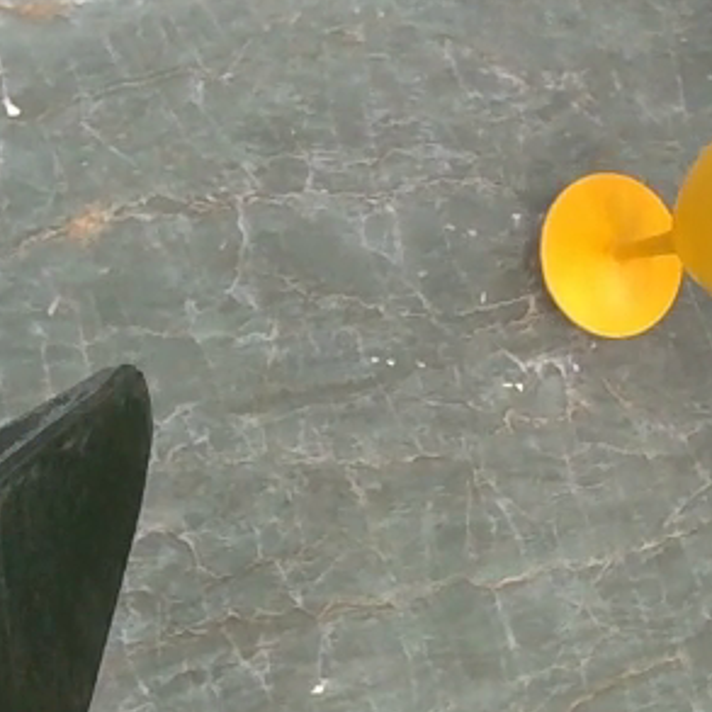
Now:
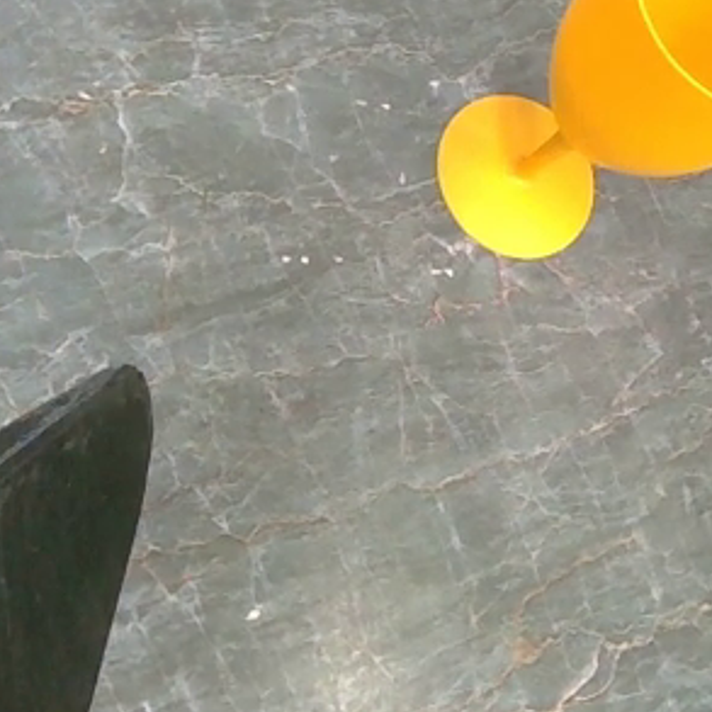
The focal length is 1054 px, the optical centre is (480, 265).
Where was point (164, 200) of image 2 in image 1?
[270, 296]
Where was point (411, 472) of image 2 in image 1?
[474, 569]
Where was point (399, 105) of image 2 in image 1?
[484, 232]
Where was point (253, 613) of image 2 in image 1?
[318, 688]
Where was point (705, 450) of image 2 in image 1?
out of view
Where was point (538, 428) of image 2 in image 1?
[593, 541]
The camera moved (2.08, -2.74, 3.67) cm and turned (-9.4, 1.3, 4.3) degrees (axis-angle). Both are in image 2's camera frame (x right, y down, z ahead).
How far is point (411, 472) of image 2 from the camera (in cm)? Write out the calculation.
Same point in image 1: (474, 569)
Lens distortion: small
Without the rotation = (474, 569) rotated by (9.4, -1.3, -4.3) degrees = (466, 389)
Disparity in y = 389 − 472 = -83 px
Pixels from centre = 389 − 265 = 124 px
Depth = (focal length × move down − pixels from centre × move ahead) ÷ disparity = (1054 × (-2.74) − 124 × 3.67) ÷ (-83) = (-2887.96 − 455.08) ÷ (-83) = -3343.04 ÷ (-83) = 40.3 cm
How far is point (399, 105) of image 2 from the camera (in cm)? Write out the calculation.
Same point in image 1: (484, 232)
Lens distortion: small
Without the rotation = (484, 232) rotated by (9.4, -1.3, -4.3) degrees = (451, 57)
Disparity in x = 451 − 399 = 52 px
Pixels from centre = 451 − 480 = -29 px
Depth = (focal length × move right − pixels from centre × move ahead) ÷ disparity = (1054 × 2.08 − (-29) × 3.67) ÷ 52 = (2192.32 − (-106.43)) ÷ 52 = 2298.75 ÷ 52 = 44.2 cm
